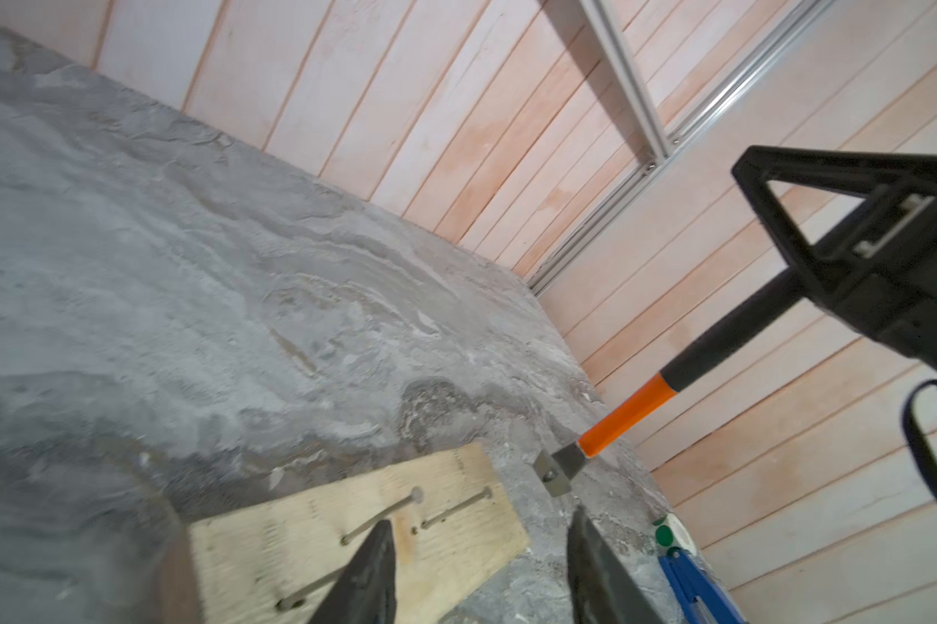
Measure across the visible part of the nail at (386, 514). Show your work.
Actual span ≈ 5.5 cm
Opposite edges: (343, 545), (422, 491)
Span in the image = √((422 - 343)² + (545 - 491)²) = 96 px
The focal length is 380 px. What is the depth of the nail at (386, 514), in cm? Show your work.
Distance from the camera = focal length · actual span / span in the image = 380 · 5.5 / 96 = 21.8 cm
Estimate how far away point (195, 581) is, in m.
0.14
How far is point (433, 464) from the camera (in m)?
0.25
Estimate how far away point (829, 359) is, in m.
0.58
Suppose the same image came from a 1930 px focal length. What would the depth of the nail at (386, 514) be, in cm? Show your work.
Distance from the camera = focal length · actual span / span in the image = 1930 · 5.5 / 96 = 110.6 cm
